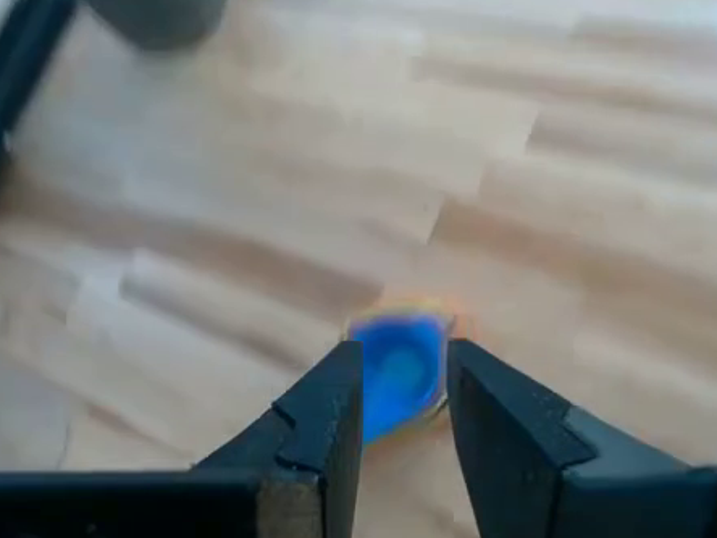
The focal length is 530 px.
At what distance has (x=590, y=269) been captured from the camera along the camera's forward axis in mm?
362

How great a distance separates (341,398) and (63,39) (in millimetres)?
658

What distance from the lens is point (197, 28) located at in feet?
1.666

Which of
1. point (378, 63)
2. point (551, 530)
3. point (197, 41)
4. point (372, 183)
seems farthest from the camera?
point (197, 41)

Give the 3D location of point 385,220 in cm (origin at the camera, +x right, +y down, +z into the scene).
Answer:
(2.1, -3.8, 41.4)

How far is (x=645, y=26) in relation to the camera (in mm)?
395

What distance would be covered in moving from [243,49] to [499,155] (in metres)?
0.270

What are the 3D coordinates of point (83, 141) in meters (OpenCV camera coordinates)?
(-0.278, -0.129, 0.531)

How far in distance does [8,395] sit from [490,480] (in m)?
0.521

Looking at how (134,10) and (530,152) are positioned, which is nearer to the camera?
(530,152)

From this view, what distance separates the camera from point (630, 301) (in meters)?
0.349

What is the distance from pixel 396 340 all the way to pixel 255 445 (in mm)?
256

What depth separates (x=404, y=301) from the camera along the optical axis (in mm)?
393

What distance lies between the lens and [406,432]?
1.207ft

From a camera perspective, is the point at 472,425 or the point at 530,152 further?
the point at 530,152

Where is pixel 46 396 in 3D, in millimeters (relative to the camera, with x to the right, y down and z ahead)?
(-276, 113, 462)

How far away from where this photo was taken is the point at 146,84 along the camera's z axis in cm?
52.7

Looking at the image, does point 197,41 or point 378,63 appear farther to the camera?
point 197,41

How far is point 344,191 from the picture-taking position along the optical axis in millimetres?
431

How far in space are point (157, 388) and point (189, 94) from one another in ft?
0.908

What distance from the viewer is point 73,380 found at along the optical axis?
45.8 centimetres

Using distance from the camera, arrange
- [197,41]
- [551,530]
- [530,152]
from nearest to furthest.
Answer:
[551,530] → [530,152] → [197,41]

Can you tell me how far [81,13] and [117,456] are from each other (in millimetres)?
477
